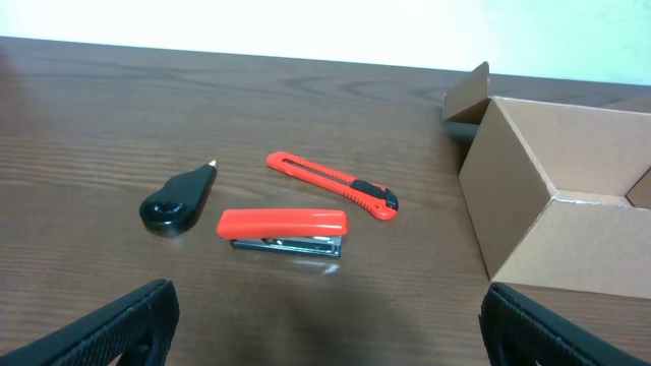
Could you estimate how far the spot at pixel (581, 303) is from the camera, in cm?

Somewhere near 26.3 cm.

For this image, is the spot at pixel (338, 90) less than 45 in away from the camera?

yes

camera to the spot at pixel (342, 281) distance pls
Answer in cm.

The depth is 26.3 cm.

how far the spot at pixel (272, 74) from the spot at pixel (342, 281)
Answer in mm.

My estimate is 378 mm.

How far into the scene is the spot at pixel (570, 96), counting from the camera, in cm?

Maybe 55.3 cm.

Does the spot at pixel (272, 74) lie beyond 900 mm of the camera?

no

